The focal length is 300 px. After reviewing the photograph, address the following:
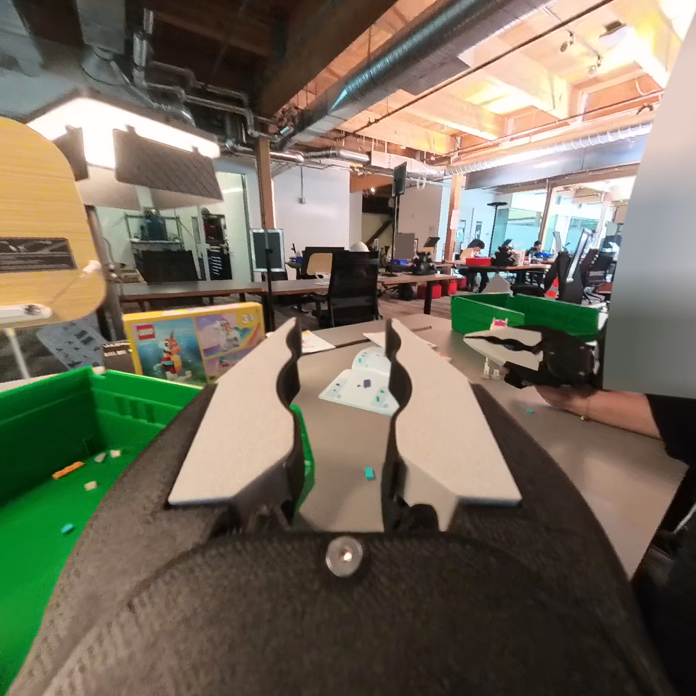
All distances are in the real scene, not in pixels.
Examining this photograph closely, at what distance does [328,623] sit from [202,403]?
0.062 metres

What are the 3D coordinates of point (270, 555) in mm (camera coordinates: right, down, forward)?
(-13, 35, 50)

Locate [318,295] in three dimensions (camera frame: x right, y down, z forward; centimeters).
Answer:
(-27.0, -45.8, 268.6)

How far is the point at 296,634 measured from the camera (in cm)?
4.1

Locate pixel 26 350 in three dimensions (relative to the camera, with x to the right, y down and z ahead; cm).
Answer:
(-315.4, 3.8, 292.9)

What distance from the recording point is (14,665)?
17.3 cm

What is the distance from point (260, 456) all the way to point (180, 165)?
0.587 m

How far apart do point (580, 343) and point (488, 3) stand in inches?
118.48

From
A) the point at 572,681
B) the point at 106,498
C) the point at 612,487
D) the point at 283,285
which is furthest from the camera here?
the point at 283,285

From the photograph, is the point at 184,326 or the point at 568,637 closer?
the point at 568,637

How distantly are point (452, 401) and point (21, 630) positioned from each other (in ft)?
1.014

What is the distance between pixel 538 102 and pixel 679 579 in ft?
20.576

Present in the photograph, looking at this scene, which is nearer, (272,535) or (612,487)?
(272,535)

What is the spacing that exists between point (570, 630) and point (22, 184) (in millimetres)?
568

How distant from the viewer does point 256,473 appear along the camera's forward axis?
0.066 metres

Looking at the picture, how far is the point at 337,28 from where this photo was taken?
281.2 centimetres

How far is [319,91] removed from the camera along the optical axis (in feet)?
14.210

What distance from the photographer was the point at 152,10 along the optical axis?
2874 millimetres

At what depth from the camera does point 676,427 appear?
358mm

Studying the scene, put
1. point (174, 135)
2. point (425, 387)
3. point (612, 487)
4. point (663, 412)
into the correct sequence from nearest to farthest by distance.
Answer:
point (425, 387) < point (612, 487) < point (663, 412) < point (174, 135)

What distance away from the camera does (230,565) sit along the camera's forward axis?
4.8 cm

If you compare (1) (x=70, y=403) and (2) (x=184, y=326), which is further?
(2) (x=184, y=326)

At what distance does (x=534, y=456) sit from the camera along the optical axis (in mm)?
71
